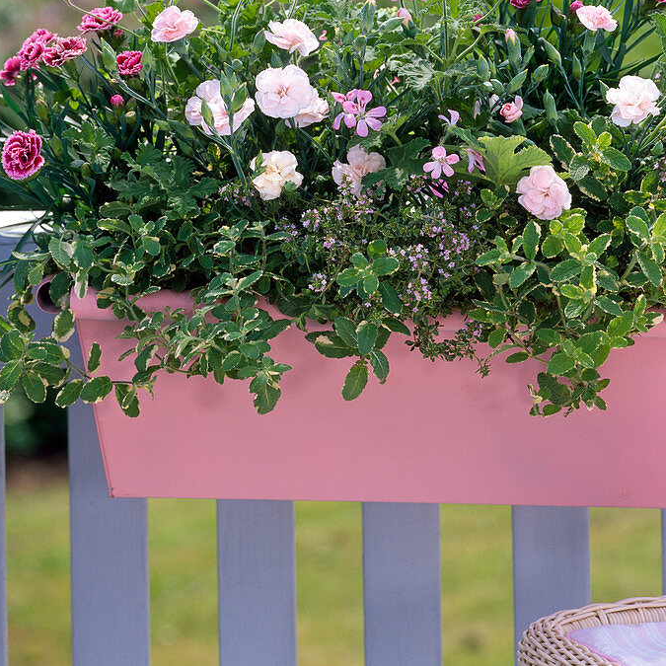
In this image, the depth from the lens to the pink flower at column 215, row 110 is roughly 1.22 metres.
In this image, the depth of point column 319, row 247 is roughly 1.23 metres.
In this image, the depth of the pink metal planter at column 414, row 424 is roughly 1.33 metres.
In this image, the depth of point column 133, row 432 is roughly 1.35 metres.
